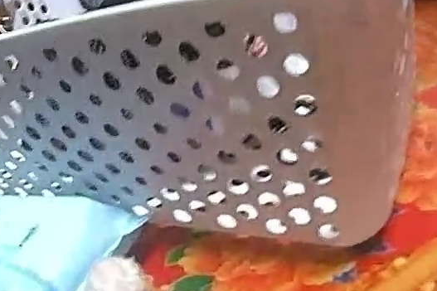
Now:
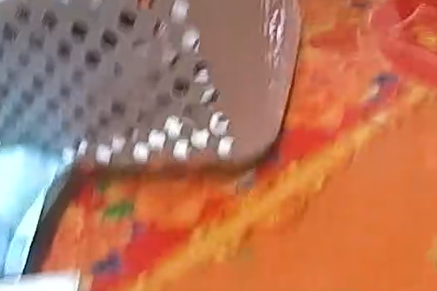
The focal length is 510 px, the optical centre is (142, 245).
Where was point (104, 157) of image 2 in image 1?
[182, 218]
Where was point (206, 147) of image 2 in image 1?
[305, 226]
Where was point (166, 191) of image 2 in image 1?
[251, 270]
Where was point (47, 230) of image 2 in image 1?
out of view
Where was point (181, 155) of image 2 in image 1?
[274, 230]
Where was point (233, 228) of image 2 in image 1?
out of view
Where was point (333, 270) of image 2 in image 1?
out of view
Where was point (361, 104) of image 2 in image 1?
out of view
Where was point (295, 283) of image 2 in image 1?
out of view
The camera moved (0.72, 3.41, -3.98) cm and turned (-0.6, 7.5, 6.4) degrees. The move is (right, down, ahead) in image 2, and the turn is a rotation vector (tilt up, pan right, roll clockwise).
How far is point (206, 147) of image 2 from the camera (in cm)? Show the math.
In image 1: (305, 226)
Lens distortion: too large to triangulate
Estimated depth ≈ 25.2 cm
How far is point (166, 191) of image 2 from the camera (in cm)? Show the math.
In image 1: (251, 270)
Lens distortion: small
Corrected for the turn = (251, 270) rotated by (0.6, -7.5, -6.4) degrees = (185, 256)
Parallax in y = 256 - 191 = 65 px
Pixels from centre = 256 - 245 = 11 px
Depth = (focal length · move down - pixels from centre · move ahead) / parallax = (510 · 3.41 - 11 · (-3.98)) / 65 = (1739.1 - (-43.78)) / 65 = 1782.88 / 65 = 27.4 cm
